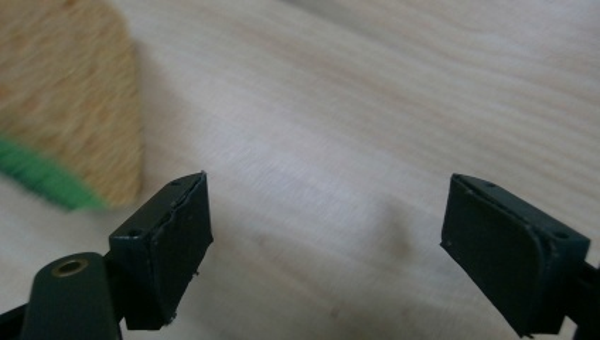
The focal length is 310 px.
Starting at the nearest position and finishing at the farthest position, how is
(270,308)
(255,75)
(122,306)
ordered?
(122,306) < (270,308) < (255,75)

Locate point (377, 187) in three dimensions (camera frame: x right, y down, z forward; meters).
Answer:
(0.031, 0.007, 0.124)

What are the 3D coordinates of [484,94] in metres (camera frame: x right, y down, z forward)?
(0.083, -0.034, 0.137)

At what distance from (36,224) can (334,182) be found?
11.3 centimetres

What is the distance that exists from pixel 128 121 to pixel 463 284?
145mm

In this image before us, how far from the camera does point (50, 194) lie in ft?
0.36

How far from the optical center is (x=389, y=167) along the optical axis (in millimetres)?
126

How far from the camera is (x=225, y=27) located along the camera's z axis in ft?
0.45

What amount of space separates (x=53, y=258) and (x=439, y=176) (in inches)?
5.94

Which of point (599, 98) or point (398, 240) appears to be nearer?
point (398, 240)

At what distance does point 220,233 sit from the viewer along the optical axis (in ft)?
0.38

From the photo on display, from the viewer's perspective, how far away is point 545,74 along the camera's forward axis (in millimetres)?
141

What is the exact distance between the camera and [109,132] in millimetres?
116

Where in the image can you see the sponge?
(64, 121)

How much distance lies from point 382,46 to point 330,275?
0.10 meters

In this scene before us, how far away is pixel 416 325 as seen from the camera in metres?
0.11

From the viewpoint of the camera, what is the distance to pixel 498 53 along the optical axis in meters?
0.14
